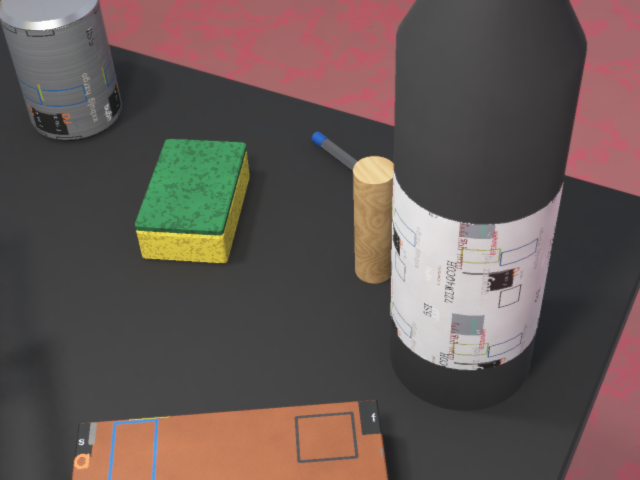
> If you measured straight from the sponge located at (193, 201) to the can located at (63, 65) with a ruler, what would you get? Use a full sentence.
The sponge located at (193, 201) and the can located at (63, 65) are 15.6 cm apart.
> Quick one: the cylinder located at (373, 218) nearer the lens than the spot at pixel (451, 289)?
No.
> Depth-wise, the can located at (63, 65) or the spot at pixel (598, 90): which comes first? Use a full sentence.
For the can located at (63, 65) versus the spot at pixel (598, 90), closer to the camera is the can located at (63, 65).
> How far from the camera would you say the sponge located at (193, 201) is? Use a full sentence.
Along the camera's viewing axis, the sponge located at (193, 201) is 68.5 cm out.
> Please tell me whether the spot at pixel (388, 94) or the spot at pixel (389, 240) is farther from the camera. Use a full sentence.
Ranking the spot at pixel (388, 94) and the spot at pixel (389, 240) by depth, the farther comes out as the spot at pixel (388, 94).
